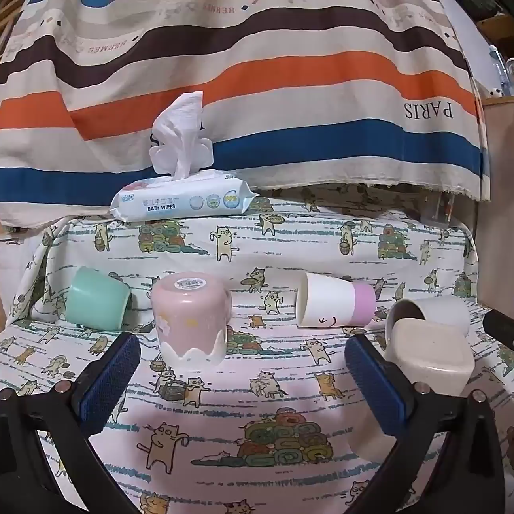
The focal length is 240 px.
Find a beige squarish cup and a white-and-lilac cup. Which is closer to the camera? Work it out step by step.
Beige squarish cup: pixel (430, 356), depth ≈ 10.7 cm
White-and-lilac cup: pixel (335, 305), depth ≈ 30.7 cm
Compare the depths: 10.7 < 30.7
Closer: beige squarish cup
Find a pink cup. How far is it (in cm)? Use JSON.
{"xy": [191, 319], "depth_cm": 23.3}
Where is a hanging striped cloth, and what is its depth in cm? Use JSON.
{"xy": [242, 99], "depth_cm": 35.2}
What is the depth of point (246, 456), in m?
0.15
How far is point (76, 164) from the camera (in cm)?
32.1
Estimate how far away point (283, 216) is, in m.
0.37
